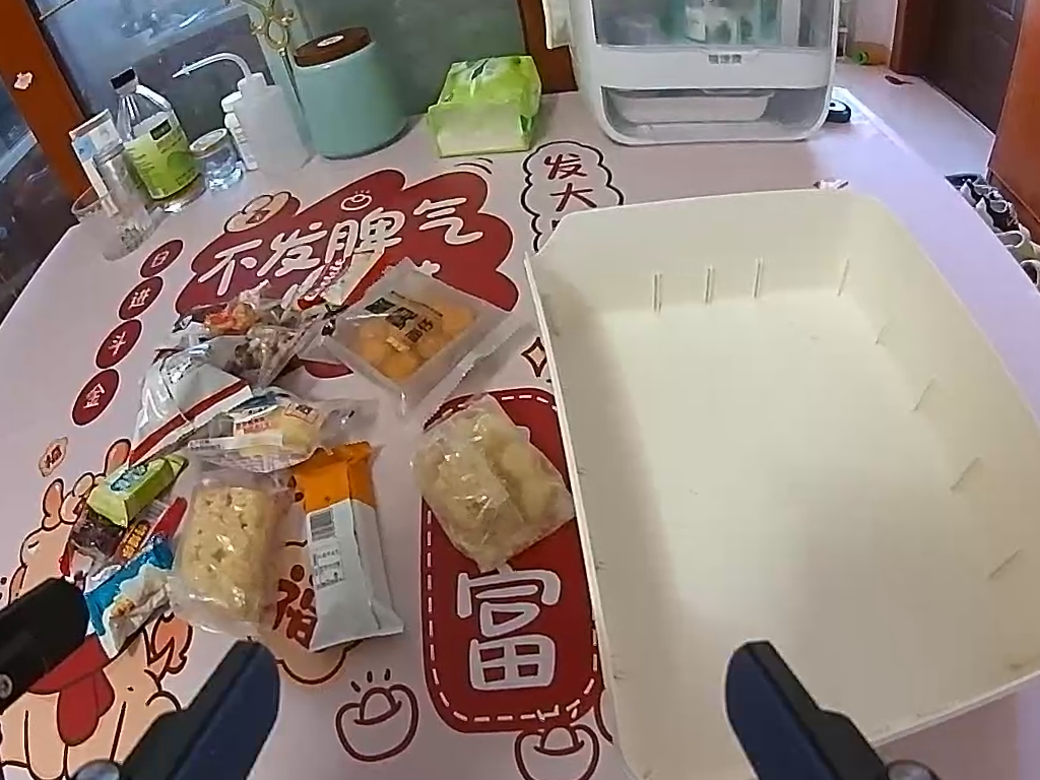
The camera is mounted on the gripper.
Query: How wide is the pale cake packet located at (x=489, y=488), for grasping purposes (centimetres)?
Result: I'd say 6.6 centimetres.
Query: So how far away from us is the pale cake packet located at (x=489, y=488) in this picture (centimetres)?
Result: 32.5 centimetres, roughly.
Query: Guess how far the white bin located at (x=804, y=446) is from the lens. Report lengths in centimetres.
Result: I'd estimate 33.6 centimetres.
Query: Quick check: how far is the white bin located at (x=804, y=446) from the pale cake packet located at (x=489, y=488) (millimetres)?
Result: It comes to 188 millimetres.
